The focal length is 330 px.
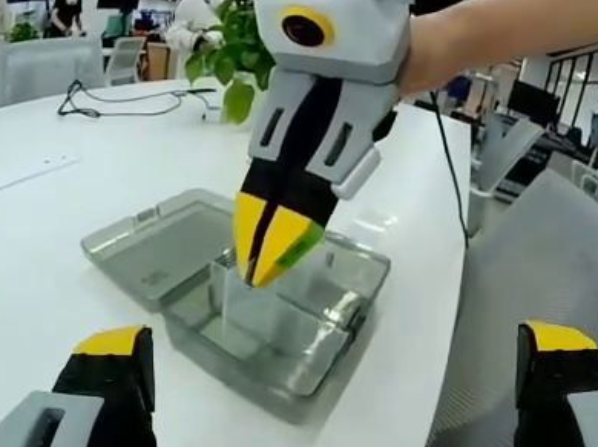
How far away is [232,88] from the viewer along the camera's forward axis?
0.635m

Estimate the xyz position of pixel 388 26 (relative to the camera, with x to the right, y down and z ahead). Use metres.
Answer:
(0.041, -0.093, 0.129)

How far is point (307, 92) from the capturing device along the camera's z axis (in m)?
0.178

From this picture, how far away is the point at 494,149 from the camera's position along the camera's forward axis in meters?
1.340

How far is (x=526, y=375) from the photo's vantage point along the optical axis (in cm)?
7.2

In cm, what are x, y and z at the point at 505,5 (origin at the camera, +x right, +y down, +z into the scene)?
(15.3, -16.2, 16.4)

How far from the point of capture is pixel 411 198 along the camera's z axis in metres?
0.524

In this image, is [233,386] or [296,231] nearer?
[296,231]

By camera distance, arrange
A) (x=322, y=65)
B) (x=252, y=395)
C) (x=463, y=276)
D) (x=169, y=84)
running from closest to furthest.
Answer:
(x=322, y=65), (x=252, y=395), (x=463, y=276), (x=169, y=84)

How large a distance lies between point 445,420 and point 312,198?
0.661 ft

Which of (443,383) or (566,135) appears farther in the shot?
(566,135)

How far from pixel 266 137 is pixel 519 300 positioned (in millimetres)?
256

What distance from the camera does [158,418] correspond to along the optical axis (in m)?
0.165

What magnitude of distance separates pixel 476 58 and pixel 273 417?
0.295 meters

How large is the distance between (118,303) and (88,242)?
2.43 inches

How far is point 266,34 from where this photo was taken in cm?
15.1

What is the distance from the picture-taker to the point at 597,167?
177.8 centimetres

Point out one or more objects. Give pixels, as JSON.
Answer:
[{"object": "box", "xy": [322, 342]}]
